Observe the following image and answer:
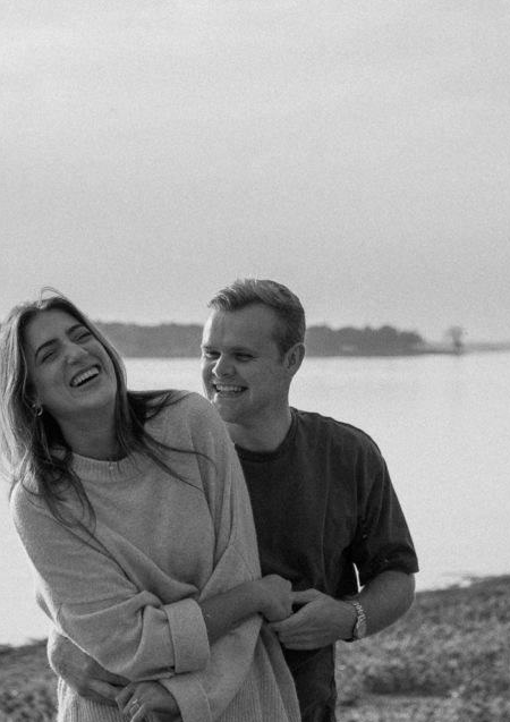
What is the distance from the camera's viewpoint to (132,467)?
2952 millimetres

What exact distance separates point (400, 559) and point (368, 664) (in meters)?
6.16

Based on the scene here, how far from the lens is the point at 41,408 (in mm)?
2996

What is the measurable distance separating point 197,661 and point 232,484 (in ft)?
1.22

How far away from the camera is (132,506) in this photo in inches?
115

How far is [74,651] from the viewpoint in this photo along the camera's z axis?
289cm

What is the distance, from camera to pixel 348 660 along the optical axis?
31.4 ft

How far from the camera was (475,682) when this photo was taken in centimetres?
864

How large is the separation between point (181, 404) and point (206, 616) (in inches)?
17.7

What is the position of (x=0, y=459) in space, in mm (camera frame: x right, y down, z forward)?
(-541, 210, 3004)

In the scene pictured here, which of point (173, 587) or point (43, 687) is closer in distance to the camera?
point (173, 587)

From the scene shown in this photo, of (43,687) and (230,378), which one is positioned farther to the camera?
(43,687)

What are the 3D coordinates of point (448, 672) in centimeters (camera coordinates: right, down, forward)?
(123, 198, 900)

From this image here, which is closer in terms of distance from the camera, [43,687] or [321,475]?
[321,475]

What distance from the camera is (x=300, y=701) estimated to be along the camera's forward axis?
312 centimetres

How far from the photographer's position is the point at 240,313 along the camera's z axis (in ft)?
10.1

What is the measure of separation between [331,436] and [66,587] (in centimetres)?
71

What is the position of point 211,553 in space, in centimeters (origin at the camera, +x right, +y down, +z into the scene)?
(-9, 40, 291)

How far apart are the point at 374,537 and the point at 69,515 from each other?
0.75 metres

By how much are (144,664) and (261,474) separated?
1.82ft

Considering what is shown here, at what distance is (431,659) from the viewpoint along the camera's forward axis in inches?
370
